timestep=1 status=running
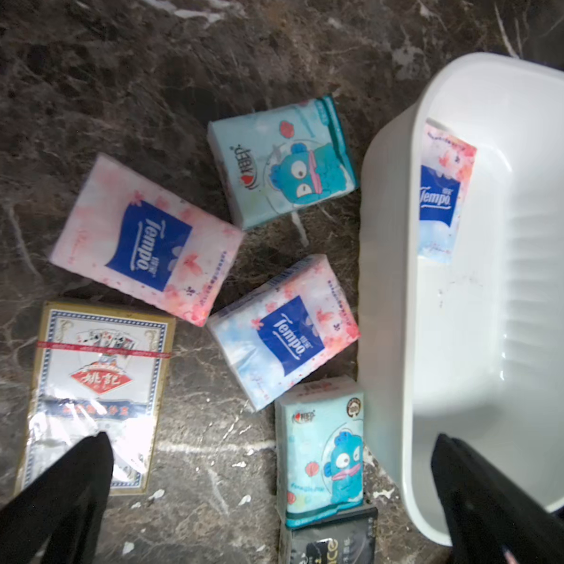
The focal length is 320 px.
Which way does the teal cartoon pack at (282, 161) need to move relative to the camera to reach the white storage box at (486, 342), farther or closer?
Farther.
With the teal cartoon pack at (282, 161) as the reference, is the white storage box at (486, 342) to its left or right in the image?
Right.
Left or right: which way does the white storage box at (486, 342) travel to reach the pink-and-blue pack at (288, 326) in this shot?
Left.
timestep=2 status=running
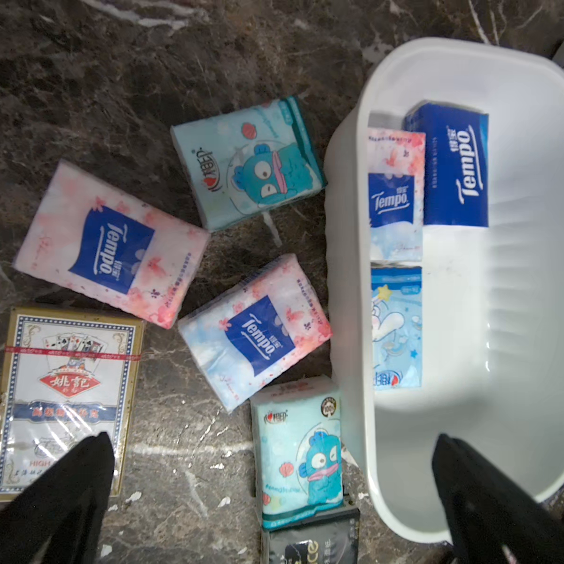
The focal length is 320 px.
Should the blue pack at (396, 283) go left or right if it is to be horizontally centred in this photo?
Left.
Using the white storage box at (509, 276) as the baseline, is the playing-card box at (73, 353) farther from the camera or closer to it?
Closer.
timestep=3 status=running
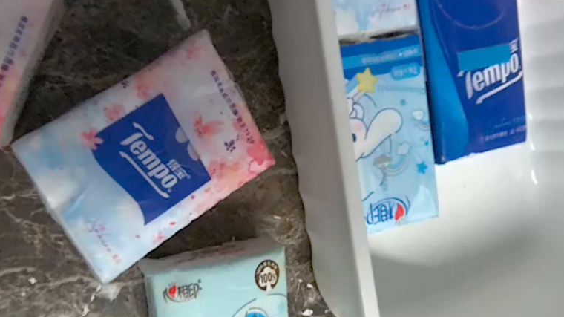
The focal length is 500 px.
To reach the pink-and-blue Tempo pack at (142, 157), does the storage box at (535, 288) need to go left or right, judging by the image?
Left.
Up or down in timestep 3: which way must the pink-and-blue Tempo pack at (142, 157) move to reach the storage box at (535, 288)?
Down.
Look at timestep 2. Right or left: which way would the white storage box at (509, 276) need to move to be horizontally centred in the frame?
Left.
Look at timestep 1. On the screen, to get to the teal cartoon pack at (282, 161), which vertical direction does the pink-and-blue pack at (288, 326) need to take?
Up.
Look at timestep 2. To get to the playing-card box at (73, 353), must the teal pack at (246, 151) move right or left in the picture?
Left.
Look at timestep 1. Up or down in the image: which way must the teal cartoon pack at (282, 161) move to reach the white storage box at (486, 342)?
Down.
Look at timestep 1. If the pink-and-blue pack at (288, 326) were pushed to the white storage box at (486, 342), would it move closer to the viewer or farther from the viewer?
Farther.
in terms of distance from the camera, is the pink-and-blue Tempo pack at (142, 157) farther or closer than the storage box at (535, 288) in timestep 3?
Closer.
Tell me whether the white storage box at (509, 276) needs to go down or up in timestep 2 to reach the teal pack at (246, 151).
Up.
